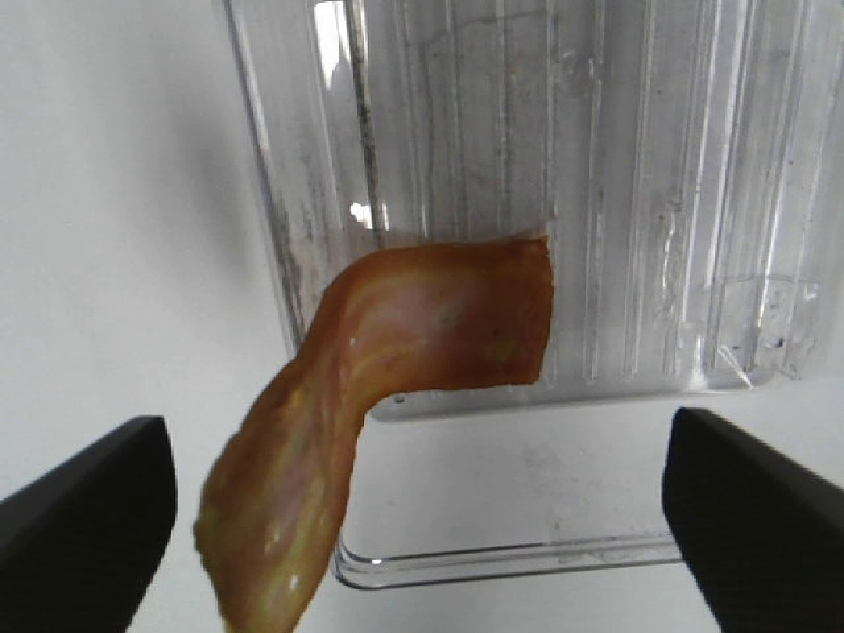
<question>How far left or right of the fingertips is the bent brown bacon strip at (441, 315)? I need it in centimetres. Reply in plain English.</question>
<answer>Compared with the fingertips, the bent brown bacon strip sits off to the side by 0.6 cm right.</answer>
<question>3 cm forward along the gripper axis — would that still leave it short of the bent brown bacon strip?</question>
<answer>yes</answer>
